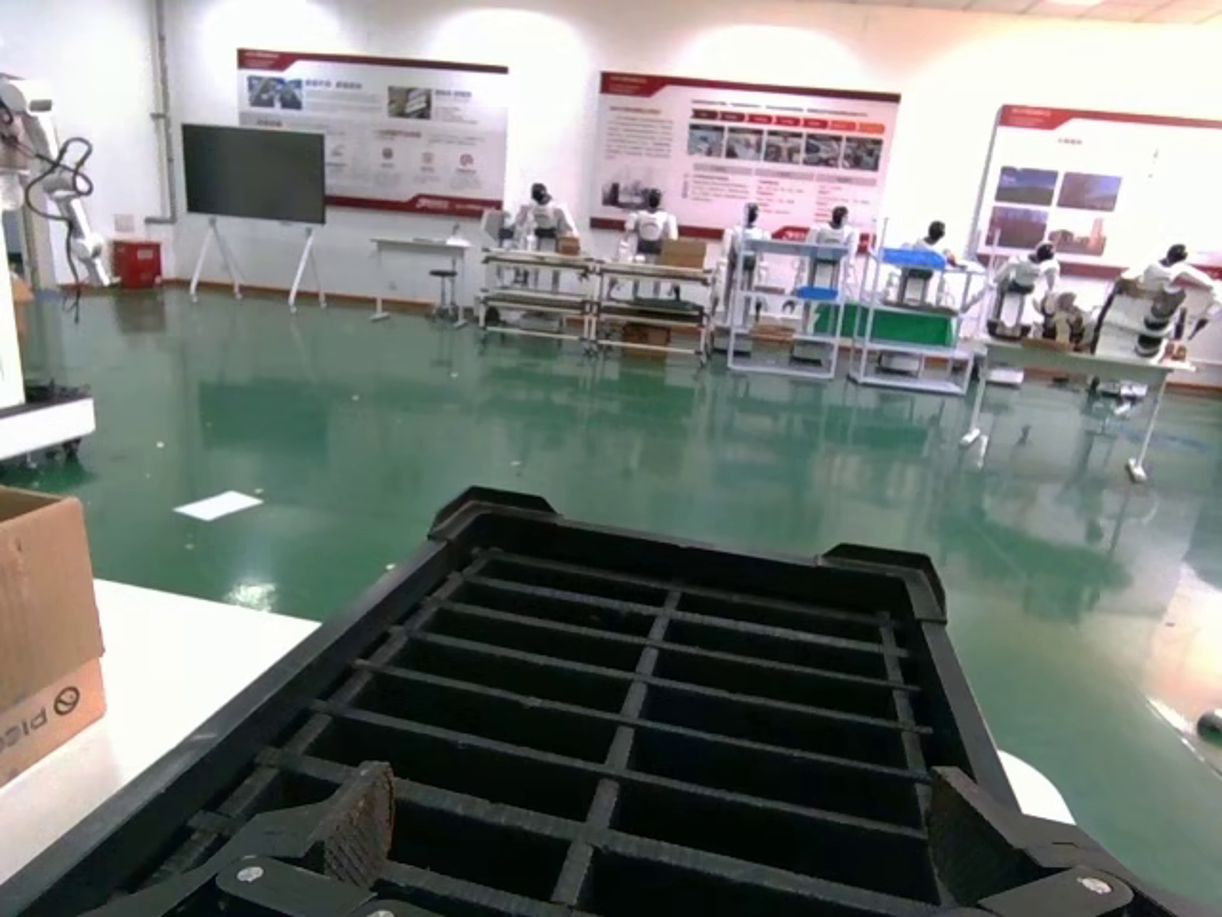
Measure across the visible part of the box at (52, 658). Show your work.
Actual size ~ 17.0 cm
Endpoints: (52, 495), (52, 751)
Size in pixels = 751 - 495 = 256 px
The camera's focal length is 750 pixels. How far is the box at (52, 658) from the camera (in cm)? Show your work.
Distance = focal length * actual size / size in pixels = 750 * 17.0 / 256 = 49.8 cm
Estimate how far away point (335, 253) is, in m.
6.44
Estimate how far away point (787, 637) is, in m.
0.46
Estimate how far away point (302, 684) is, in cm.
35.4
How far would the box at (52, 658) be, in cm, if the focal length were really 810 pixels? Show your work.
Distance = focal length * actual size / size in pixels = 810 * 17.0 / 256 = 53.8 cm
